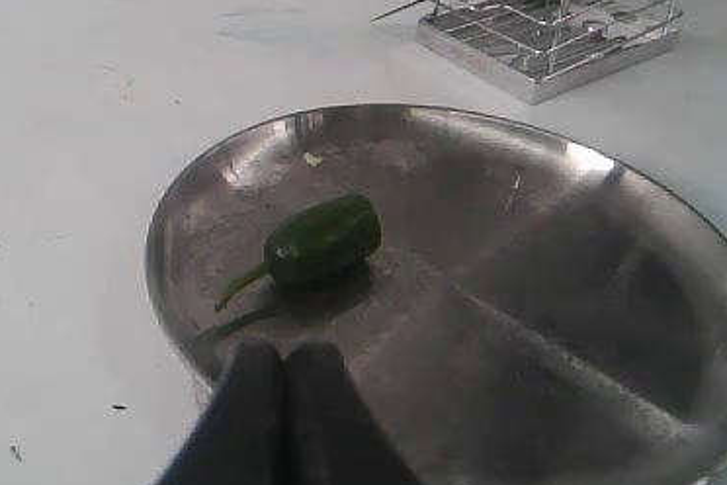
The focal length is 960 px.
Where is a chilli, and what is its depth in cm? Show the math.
Pixel: (319, 241)
Edges: (223, 293), (377, 216)
Span in the image = √((377 − 223)² + (293 − 216)²) = 172 px
Physical span ≈ 7.3 cm
Distance from the camera = focal length × physical span ÷ span in the image = 960 × 7.3 ÷ 172 = 40.7 cm
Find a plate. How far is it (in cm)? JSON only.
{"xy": [569, 356], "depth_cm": 37.1}
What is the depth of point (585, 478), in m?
0.319
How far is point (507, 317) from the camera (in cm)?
39.0
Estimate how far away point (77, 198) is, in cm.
44.5
